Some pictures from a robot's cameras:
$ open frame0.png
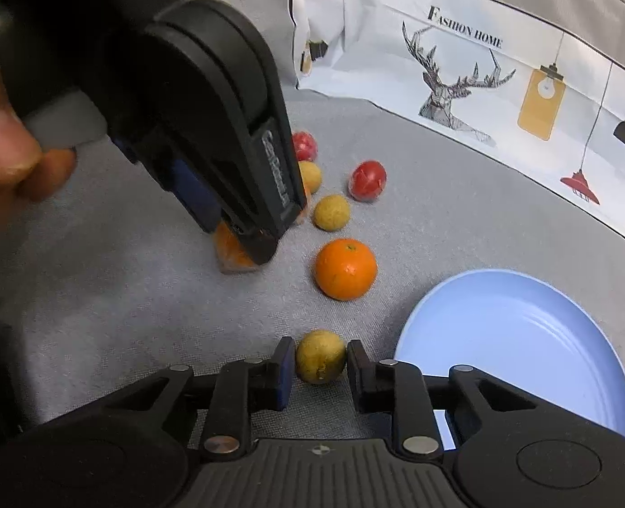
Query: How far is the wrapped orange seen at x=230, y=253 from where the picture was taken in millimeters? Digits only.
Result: 192
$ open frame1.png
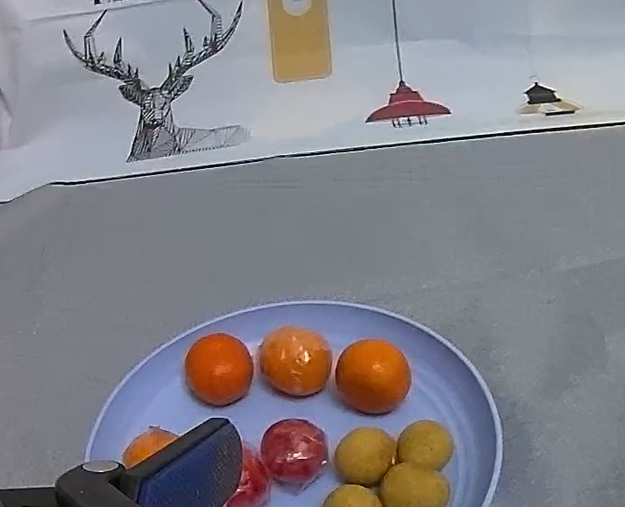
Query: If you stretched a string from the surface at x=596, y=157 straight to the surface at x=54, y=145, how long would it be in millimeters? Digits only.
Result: 534
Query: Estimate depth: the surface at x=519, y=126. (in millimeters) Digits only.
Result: 570
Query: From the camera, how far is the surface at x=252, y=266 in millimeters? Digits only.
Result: 447
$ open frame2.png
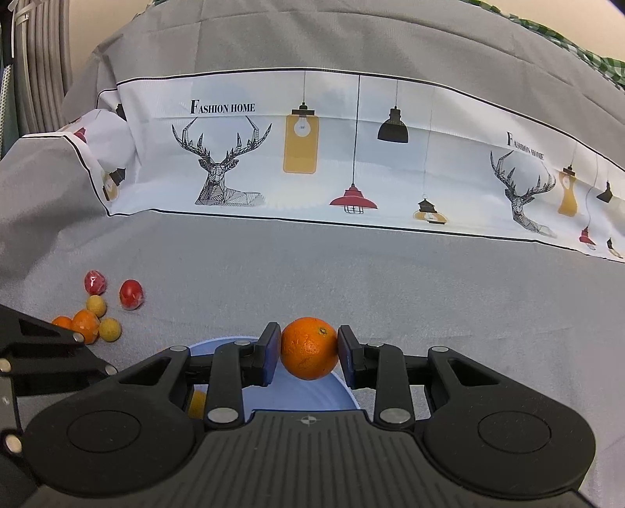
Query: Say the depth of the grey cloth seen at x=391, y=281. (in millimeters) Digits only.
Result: 354
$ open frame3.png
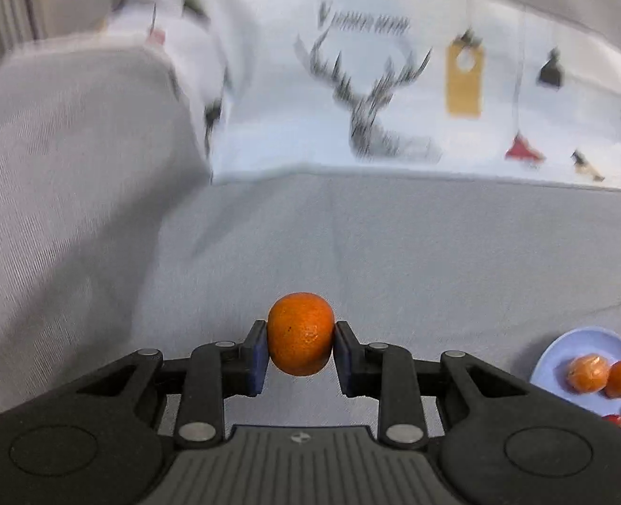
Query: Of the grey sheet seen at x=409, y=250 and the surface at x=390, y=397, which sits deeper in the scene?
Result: grey sheet seen at x=409, y=250
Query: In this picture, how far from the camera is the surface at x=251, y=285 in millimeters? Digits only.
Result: 288
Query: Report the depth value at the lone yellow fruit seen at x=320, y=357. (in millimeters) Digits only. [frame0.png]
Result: 137
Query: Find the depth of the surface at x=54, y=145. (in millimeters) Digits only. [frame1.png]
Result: 654
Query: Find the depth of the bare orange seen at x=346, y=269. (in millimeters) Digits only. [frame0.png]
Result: 191
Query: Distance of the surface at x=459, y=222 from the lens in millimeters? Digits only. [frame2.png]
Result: 461
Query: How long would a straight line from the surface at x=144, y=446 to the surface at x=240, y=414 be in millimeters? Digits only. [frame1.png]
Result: 68
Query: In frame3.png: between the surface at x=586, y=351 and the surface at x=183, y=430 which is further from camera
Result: surface at x=586, y=351
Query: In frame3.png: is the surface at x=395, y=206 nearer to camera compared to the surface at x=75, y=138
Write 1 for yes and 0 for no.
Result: 0
